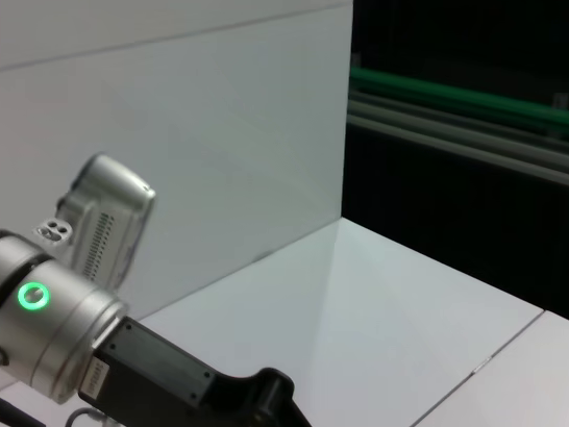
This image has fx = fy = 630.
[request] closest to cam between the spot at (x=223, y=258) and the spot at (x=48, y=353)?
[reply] spot at (x=48, y=353)
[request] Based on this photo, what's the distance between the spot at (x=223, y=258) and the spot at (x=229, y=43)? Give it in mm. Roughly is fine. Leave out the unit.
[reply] 306
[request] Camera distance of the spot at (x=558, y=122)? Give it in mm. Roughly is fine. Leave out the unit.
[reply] 1255
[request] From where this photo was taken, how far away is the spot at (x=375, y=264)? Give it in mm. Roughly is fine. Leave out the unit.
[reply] 961
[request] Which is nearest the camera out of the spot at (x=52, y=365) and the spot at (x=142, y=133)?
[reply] spot at (x=52, y=365)
